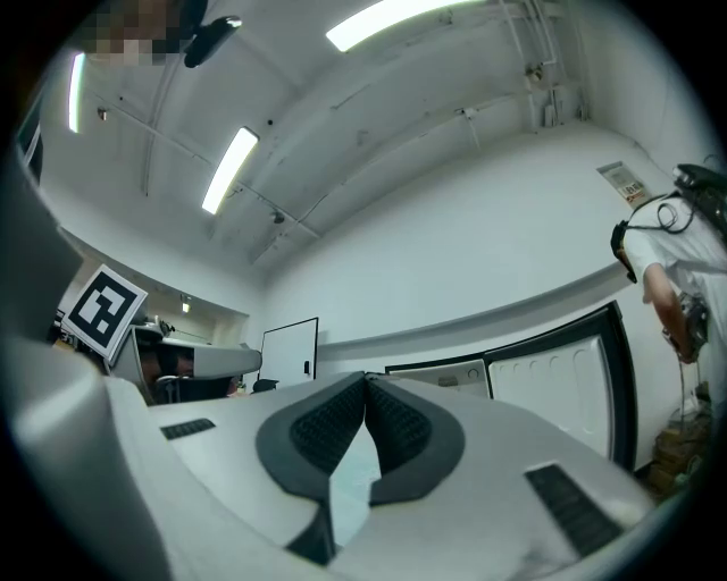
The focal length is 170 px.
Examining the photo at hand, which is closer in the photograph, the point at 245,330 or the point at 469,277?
the point at 469,277

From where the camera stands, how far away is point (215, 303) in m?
2.48

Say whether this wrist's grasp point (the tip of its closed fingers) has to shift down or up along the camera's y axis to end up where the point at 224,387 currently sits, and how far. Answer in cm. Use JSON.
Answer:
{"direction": "down", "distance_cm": 4.9}

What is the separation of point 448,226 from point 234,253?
3687mm

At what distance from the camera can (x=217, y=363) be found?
4.88 inches

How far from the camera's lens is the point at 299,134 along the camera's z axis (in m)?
1.37

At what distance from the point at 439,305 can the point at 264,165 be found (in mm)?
2379

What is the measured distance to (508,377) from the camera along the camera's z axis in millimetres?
334

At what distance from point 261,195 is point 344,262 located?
1.38 metres

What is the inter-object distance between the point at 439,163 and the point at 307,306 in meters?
2.21

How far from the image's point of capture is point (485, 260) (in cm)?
97.5

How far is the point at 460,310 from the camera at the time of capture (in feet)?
3.22

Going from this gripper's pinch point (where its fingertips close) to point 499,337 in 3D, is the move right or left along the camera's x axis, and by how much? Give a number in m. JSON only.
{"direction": "right", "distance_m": 0.841}

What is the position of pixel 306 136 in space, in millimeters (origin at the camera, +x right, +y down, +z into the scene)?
(-610, -1601, 1407)

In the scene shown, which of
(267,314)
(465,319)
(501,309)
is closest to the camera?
(501,309)

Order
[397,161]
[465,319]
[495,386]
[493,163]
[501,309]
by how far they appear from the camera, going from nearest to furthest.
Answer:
[495,386]
[501,309]
[465,319]
[493,163]
[397,161]

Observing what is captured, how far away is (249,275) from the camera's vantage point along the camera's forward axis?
121.75 inches

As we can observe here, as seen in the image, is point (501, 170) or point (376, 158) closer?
point (501, 170)

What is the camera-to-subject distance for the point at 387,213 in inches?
67.70

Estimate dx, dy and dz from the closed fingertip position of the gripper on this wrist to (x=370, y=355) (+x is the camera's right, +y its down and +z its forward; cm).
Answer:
(6.5, 52.4, 130.8)

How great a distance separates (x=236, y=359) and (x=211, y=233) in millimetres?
3724

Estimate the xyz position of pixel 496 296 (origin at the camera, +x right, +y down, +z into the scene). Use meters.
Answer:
(0.783, 0.048, 0.867)

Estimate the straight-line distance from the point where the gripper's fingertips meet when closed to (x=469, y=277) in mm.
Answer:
1145

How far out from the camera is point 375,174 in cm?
166.6

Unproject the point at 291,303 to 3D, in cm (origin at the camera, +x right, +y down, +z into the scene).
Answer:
(-103.7, 21.4, 233.4)

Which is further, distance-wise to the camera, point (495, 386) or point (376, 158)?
point (376, 158)

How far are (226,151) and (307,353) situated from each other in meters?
2.09
